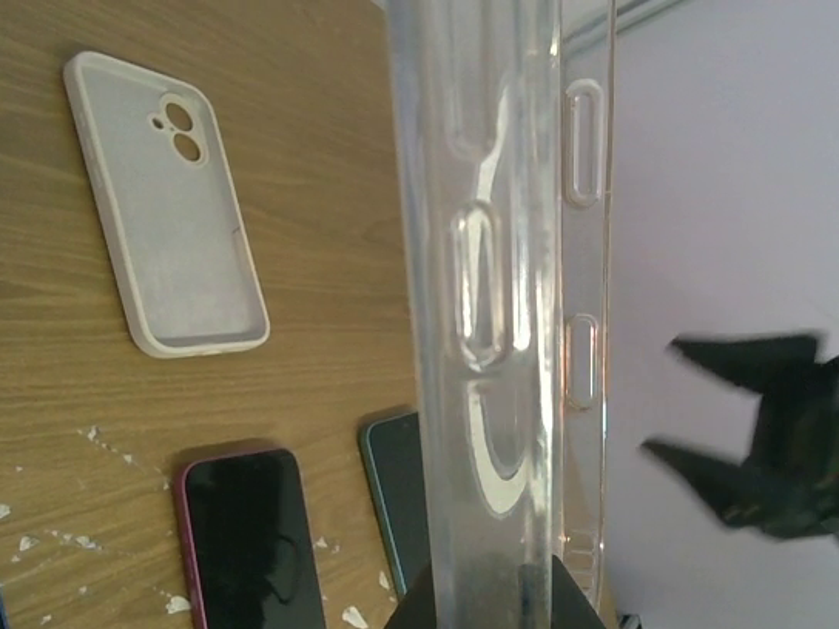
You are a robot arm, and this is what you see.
Along whichever side is longest, how long is the white case at [170, 211]?
15.3 centimeters

